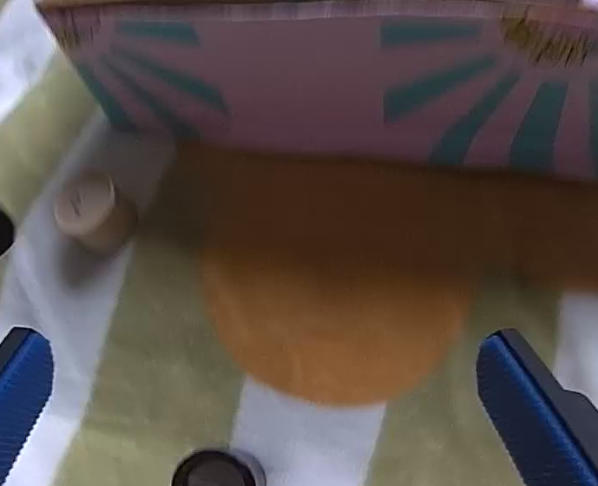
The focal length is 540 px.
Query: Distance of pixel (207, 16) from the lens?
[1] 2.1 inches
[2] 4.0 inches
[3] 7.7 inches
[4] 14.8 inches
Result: 3
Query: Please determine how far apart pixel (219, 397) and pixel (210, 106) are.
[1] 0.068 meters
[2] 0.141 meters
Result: 2
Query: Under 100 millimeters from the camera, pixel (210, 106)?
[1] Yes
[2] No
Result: 2
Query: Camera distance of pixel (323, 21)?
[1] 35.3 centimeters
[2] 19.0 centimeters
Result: 2
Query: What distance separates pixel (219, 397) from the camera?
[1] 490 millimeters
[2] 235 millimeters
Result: 2
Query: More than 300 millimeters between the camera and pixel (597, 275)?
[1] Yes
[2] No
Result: 2
